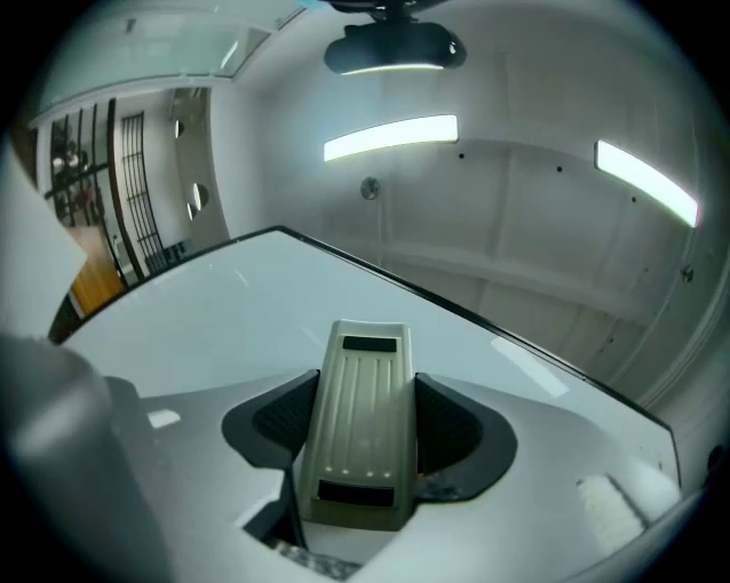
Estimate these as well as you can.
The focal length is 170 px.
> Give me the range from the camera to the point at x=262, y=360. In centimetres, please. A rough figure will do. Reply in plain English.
The point at x=262, y=360 appears at a camera distance of 14cm.
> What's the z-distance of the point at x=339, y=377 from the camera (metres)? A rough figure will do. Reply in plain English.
The point at x=339, y=377 is at a depth of 0.09m.
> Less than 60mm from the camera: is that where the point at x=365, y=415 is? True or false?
false
